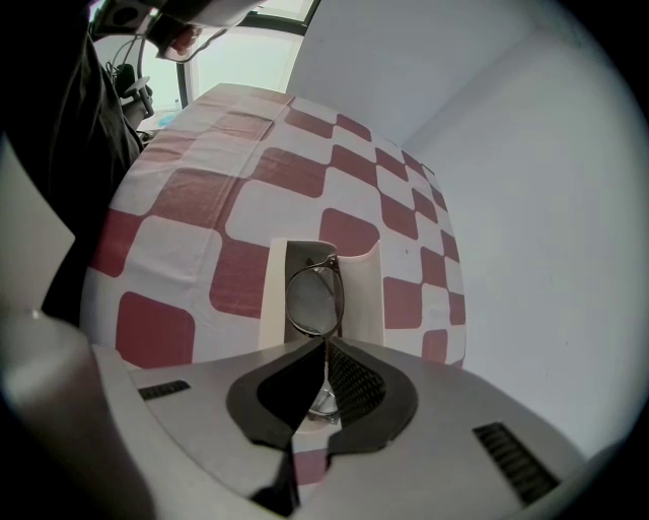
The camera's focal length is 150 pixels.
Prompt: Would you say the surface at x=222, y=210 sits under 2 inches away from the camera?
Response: no

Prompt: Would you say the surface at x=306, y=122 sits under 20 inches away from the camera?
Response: yes

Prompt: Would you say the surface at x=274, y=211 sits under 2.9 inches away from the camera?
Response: no

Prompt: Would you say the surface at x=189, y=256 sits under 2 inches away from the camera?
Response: no

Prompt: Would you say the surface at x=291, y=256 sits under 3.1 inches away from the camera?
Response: no

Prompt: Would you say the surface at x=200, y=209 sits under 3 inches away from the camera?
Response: no

